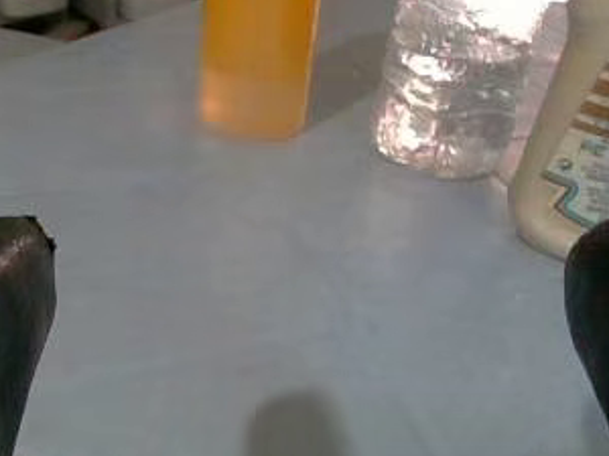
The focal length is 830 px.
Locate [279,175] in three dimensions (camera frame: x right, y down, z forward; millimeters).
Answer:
(-11, -22, 343)

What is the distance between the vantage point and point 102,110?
38.6 cm

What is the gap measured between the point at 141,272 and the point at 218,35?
5.26 inches

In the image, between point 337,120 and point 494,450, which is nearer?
point 494,450

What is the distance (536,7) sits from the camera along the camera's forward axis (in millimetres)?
324

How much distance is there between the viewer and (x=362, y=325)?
0.250 m

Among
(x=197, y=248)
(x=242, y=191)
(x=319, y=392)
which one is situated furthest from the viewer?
(x=242, y=191)

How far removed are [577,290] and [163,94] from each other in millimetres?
341

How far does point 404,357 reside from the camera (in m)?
0.238

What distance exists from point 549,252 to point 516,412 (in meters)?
0.092

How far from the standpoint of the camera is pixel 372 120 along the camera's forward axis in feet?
1.220

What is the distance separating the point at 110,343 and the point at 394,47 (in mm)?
183

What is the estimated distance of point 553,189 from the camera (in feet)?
0.952

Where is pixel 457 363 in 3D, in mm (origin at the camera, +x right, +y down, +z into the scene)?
(44, 39, 239)

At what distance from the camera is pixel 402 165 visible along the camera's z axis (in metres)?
0.361

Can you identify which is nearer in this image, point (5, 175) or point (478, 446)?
point (478, 446)

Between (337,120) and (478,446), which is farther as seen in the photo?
(337,120)

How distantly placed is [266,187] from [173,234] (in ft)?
0.190

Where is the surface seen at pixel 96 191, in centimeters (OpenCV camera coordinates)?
(-7.9, -1.4, 30.8)

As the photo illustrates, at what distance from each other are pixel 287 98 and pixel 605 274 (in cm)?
28.5

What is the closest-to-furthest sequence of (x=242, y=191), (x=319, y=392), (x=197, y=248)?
1. (x=319, y=392)
2. (x=197, y=248)
3. (x=242, y=191)

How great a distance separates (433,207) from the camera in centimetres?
33.2

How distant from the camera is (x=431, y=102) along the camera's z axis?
1.112ft
